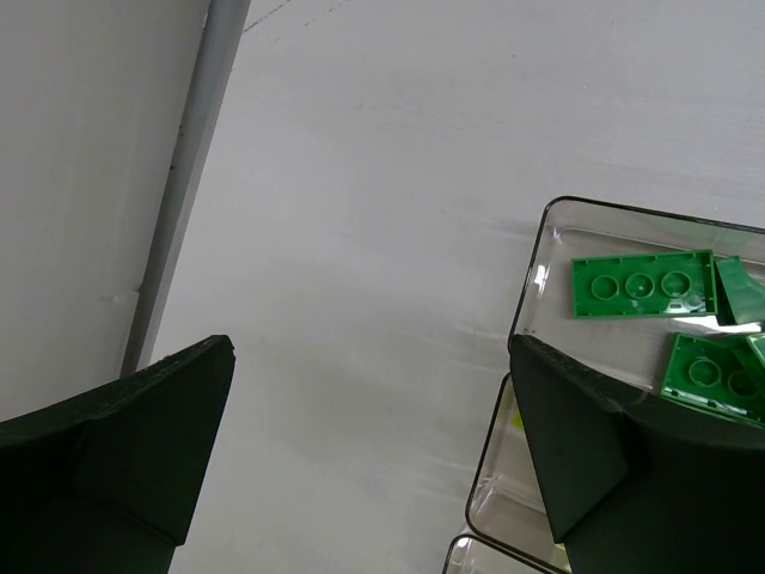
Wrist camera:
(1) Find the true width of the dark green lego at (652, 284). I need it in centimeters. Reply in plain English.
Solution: For the dark green lego at (652, 284), the width is 3.0 cm.
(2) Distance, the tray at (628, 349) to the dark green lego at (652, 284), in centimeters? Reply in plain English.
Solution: The tray at (628, 349) and the dark green lego at (652, 284) are 3.6 cm apart.
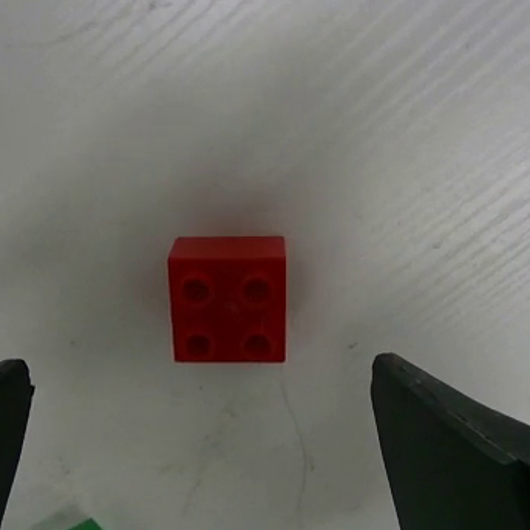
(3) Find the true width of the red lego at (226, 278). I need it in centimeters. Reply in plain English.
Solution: For the red lego at (226, 278), the width is 3.1 cm.
